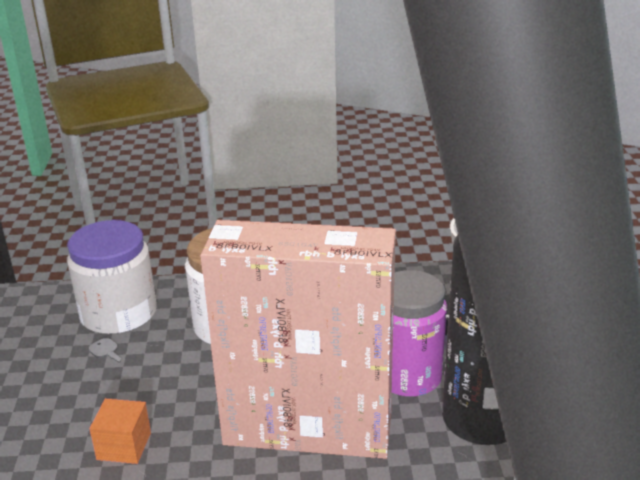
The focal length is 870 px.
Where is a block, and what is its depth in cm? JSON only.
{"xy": [120, 431], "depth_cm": 74.7}
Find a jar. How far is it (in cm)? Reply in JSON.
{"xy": [111, 276], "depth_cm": 88.0}
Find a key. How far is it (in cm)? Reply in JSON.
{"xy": [104, 349], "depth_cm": 89.9}
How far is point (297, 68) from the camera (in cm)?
286.0
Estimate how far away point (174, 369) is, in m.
0.87
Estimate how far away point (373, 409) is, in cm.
73.4
